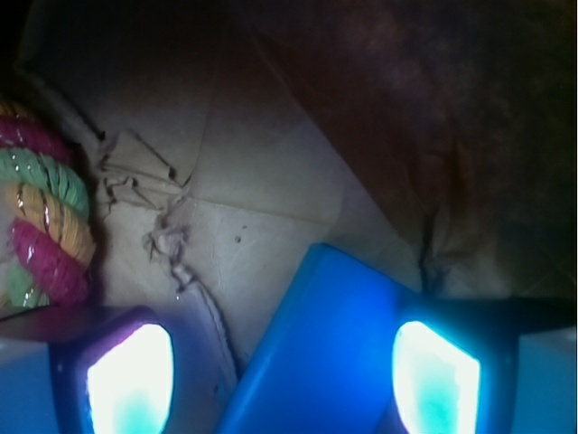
[request] What's the range from the camera to point (161, 49)?
[1] 4.4 centimeters
[2] 18.6 centimeters
[3] 9.1 centimeters
[4] 2.2 centimeters
[reply] [3] 9.1 centimeters
[request] Depth estimate for point (125, 118), please.
[1] 8.9 centimeters
[2] 4.4 centimeters
[3] 18.2 centimeters
[reply] [1] 8.9 centimeters
[request] Please tell me the depth of point (389, 109) as seen from the camera.
[1] 9.3 centimeters
[2] 18.9 centimeters
[reply] [1] 9.3 centimeters
[request] Point (213, 224): more than 20 centimeters from the lens or not?
[1] No
[2] Yes
[reply] [1] No
[request] At what distance from the camera does point (483, 269) appear?
[1] 8.9 centimeters
[2] 4.2 centimeters
[reply] [1] 8.9 centimeters
[request] Estimate depth: point (81, 250).
[1] 7.8 centimeters
[2] 12.0 centimeters
[3] 18.4 centimeters
[reply] [1] 7.8 centimeters
